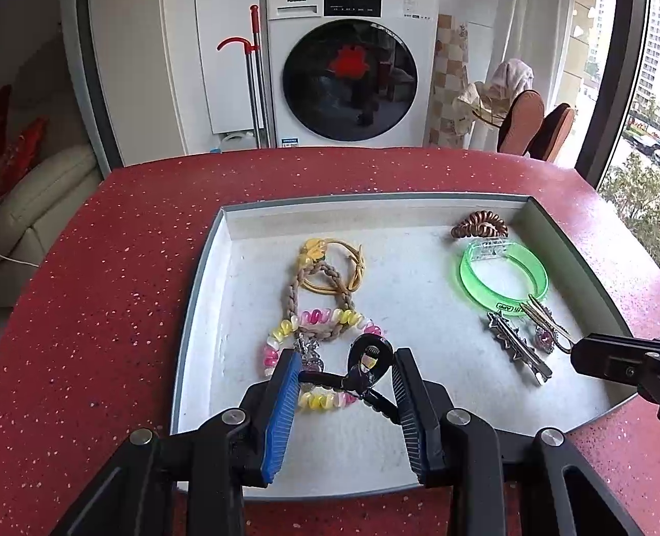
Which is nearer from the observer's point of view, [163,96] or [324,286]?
[324,286]

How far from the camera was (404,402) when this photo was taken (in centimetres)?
9.0

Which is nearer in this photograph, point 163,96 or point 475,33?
point 163,96

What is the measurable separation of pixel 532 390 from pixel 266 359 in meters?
0.17

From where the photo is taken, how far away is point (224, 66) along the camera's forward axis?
3.144 ft

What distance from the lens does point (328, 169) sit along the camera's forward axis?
359 mm

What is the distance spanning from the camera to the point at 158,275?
24.5 centimetres

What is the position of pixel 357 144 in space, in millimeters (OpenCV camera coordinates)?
(105, -491, 1191)

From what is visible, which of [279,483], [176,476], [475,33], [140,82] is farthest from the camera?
[475,33]

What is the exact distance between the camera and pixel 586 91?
232.3 centimetres

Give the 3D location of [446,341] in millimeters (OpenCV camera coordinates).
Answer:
(75, 47, 189)

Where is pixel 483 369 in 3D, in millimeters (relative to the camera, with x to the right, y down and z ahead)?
(95, 63, 173)

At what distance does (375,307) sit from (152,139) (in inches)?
39.04

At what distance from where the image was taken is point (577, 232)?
0.28 meters

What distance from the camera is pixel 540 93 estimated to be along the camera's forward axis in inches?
31.20

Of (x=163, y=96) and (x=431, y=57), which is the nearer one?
(x=163, y=96)

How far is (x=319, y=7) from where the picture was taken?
2.630 feet

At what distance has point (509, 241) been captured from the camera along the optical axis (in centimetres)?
23.6

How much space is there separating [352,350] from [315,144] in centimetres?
120.3

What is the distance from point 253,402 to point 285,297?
132 mm

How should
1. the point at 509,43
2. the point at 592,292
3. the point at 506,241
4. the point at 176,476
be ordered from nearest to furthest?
1. the point at 176,476
2. the point at 592,292
3. the point at 506,241
4. the point at 509,43

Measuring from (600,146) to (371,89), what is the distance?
83.3 centimetres

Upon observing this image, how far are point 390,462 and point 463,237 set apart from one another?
19.7 centimetres
